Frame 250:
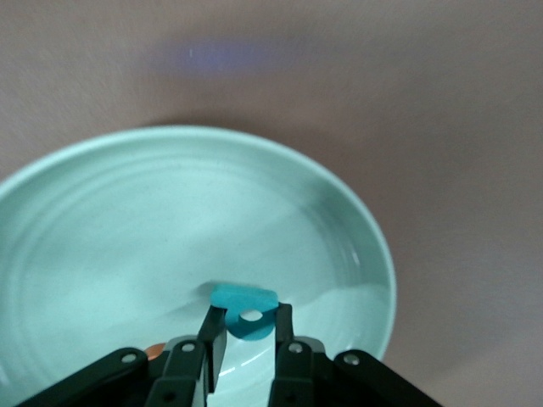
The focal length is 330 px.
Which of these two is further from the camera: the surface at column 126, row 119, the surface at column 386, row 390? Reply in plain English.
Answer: the surface at column 126, row 119
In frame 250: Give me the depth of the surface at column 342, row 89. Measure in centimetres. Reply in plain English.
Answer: Roughly 14.6 cm.
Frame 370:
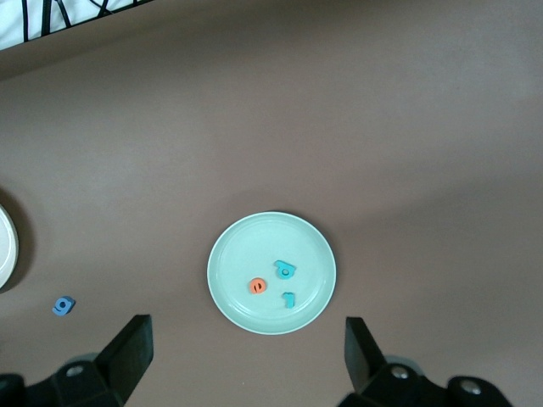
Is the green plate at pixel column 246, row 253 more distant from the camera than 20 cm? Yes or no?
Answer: yes
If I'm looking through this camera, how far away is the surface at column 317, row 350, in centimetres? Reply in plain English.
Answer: The camera is 55.0 cm from the surface at column 317, row 350.
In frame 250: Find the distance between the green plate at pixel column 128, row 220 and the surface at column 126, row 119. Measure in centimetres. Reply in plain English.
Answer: It's about 4.3 cm.
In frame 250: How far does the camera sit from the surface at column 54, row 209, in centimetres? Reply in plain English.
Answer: Close to 13.0 cm.
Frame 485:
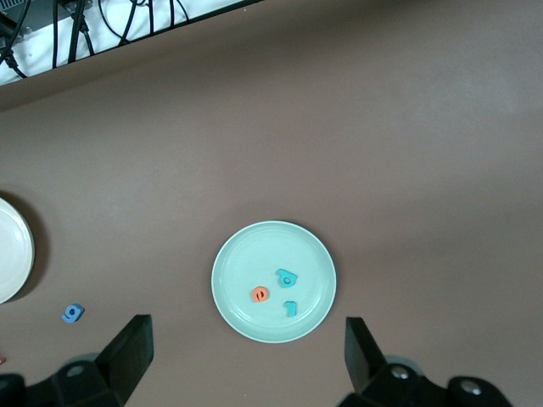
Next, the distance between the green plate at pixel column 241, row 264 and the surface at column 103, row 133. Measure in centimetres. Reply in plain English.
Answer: I get 31.7 cm.
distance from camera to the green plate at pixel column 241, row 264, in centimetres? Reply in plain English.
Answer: Somewhere near 54.2 cm.
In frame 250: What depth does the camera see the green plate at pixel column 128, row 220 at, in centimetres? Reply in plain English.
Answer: About 14.3 cm from the camera.
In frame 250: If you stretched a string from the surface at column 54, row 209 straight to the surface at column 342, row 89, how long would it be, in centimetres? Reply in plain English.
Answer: The distance is about 13.1 cm.
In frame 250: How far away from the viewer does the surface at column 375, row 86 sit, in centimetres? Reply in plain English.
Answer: It's about 14.8 cm away.
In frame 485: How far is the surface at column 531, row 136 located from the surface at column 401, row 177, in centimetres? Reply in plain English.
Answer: They're about 21.3 cm apart.
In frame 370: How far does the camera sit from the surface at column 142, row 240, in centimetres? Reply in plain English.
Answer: It's about 52.7 cm away.
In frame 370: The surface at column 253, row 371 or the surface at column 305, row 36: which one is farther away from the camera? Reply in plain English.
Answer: My answer is the surface at column 253, row 371.
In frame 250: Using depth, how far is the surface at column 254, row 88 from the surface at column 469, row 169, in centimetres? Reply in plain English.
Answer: 12.1 cm or so.
